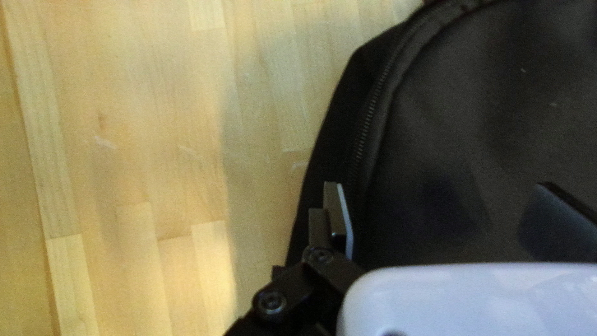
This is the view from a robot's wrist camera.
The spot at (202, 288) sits 274 mm from the camera.
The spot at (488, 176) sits 198 mm from the camera.
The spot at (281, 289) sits 99 mm from the camera.
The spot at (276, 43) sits 286 mm from the camera.
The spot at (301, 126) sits 285 mm from the camera.
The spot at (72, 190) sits 269 mm from the camera.
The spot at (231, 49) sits 283 mm from the camera.
